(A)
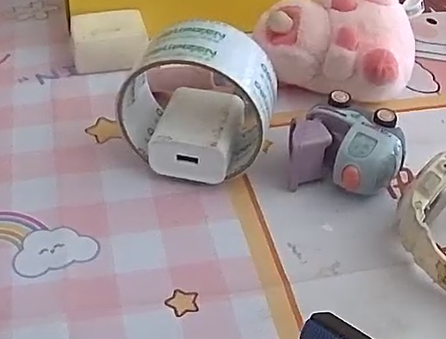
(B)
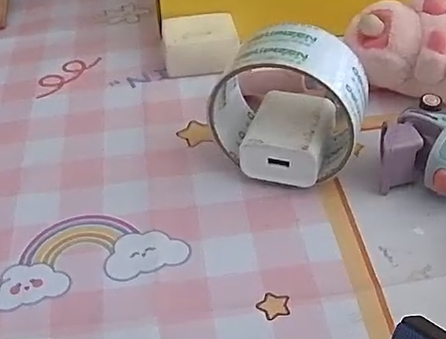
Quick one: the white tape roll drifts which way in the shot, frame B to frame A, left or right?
left
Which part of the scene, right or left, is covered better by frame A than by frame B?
right
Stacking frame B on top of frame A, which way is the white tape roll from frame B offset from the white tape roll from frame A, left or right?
right
